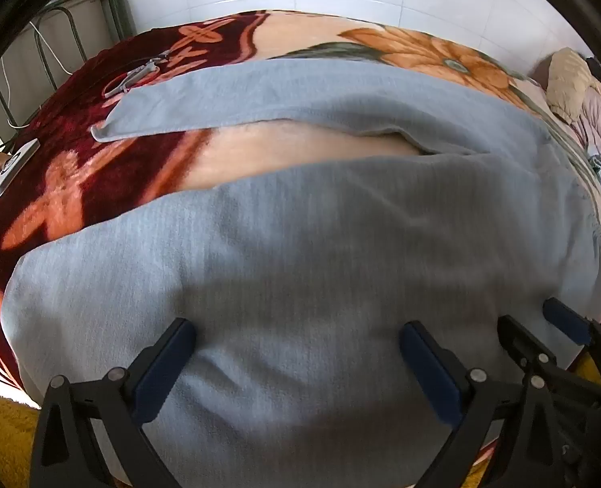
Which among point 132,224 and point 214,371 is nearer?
point 214,371

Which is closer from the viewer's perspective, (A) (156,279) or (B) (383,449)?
(B) (383,449)

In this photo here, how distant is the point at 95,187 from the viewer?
14.2 centimetres

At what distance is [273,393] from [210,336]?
0.037 meters

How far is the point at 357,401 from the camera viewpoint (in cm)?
8.7

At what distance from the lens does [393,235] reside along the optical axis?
0.391 feet

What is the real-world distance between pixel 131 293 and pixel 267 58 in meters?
0.356

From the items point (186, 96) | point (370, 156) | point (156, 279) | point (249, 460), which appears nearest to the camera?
point (249, 460)

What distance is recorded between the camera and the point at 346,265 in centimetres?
11.3

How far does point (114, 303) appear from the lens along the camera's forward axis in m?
0.099

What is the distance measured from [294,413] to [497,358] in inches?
4.41

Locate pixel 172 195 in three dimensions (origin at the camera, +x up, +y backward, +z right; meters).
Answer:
(0.028, -0.126, -0.073)

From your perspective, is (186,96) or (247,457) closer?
(247,457)

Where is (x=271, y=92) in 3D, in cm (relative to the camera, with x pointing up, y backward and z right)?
(14.3, -19.9, -2.7)

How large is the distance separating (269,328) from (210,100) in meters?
0.218

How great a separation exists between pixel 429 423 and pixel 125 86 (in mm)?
509

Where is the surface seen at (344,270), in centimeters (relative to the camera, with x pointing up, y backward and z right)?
(-1.2, -11.2, 2.0)

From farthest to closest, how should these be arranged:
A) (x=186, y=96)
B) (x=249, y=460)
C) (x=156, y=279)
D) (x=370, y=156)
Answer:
(x=186, y=96), (x=370, y=156), (x=156, y=279), (x=249, y=460)

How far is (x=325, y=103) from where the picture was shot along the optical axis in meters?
0.162

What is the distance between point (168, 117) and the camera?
19.0 cm

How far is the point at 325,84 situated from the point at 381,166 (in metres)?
0.136

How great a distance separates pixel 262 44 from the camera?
1.091ft

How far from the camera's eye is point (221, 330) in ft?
0.324
